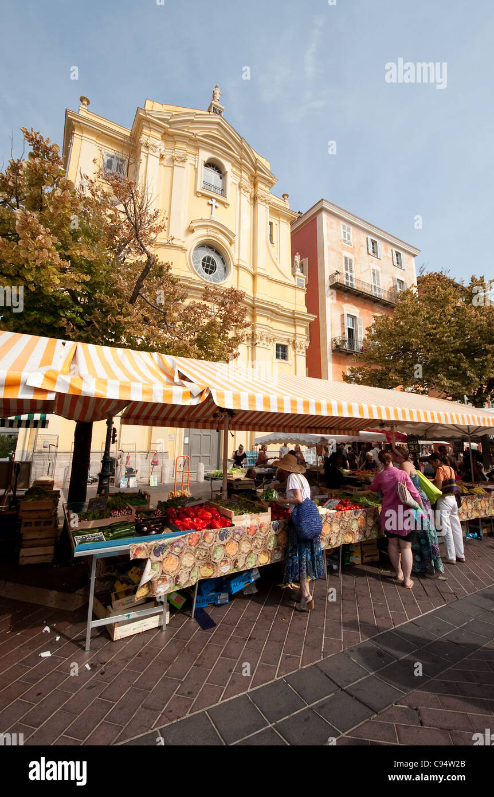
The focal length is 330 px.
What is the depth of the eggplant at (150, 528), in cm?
411.3
